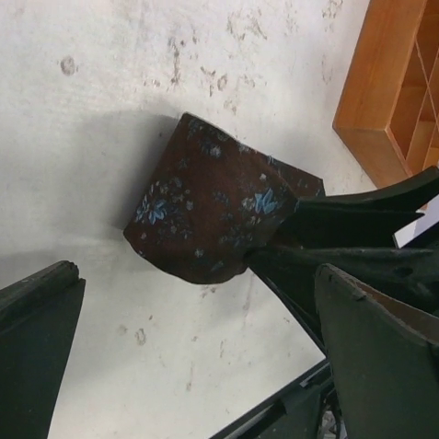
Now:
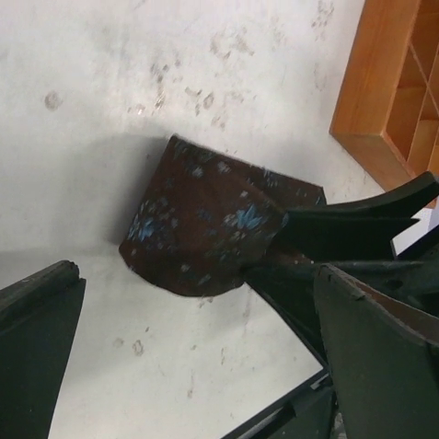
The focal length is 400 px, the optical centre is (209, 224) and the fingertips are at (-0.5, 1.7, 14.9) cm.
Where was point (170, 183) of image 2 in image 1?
[185, 163]
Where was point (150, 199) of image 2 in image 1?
[161, 179]
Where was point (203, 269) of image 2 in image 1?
[217, 255]
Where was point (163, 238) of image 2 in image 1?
[177, 222]
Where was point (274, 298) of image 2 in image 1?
[278, 284]
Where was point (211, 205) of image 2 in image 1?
[228, 187]
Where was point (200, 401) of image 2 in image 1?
[197, 395]
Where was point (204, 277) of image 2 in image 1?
[217, 263]
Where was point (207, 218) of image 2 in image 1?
[224, 201]
